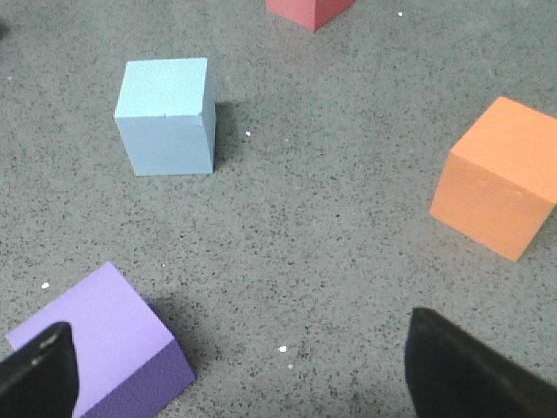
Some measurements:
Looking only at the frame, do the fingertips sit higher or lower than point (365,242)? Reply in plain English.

The fingertips are lower in the frame.

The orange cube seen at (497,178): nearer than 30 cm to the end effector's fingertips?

yes

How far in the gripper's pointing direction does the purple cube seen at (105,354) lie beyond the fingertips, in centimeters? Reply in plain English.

In the pointing direction, the distance still to close between the jaws and the purple cube seen at (105,354) is 9.8 cm.

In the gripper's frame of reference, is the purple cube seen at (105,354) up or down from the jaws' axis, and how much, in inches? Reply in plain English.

In gripper coordinates, the vertical correction needed to align with the purple cube seen at (105,354) is 2.8 in down.

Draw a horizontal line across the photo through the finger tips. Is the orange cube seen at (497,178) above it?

Yes.

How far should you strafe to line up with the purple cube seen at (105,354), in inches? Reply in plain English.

The off-center distance of the purple cube seen at (105,354) from the gripper centerline is 2.6 in left.

